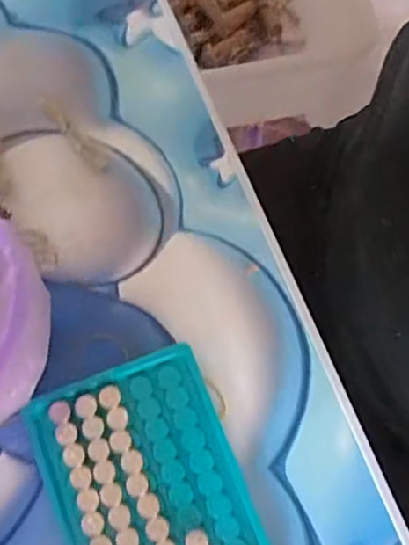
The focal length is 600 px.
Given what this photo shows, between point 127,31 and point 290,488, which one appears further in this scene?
point 127,31

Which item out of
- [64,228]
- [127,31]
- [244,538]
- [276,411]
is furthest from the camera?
[127,31]

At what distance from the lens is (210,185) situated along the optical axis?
14.29 inches

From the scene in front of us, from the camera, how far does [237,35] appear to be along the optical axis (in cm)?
69.7

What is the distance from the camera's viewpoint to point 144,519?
0.277 m

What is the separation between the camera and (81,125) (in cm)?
37.5

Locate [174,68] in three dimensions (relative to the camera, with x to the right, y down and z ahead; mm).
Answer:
(-21, -125, 393)

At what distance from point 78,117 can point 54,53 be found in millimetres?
54

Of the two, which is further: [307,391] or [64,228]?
[64,228]

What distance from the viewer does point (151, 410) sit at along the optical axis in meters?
0.302

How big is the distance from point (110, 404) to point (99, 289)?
0.235 ft

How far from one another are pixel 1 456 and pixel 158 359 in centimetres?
9.9

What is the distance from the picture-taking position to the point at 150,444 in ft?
0.968

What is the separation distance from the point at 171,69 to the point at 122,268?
0.445ft

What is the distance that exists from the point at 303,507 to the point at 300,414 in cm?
4.7

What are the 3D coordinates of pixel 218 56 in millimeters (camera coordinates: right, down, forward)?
(11, -226, 681)

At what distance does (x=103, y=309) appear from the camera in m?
0.333

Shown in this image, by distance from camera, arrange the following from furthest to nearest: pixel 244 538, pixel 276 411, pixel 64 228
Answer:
pixel 64 228, pixel 276 411, pixel 244 538

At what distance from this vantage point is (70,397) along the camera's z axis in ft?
0.985

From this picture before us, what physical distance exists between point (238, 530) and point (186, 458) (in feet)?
0.140

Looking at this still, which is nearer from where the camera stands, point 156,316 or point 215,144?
point 156,316

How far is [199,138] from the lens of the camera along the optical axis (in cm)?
37.3

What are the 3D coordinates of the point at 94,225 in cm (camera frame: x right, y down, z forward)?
(-6.7, -2.6, 35.8)
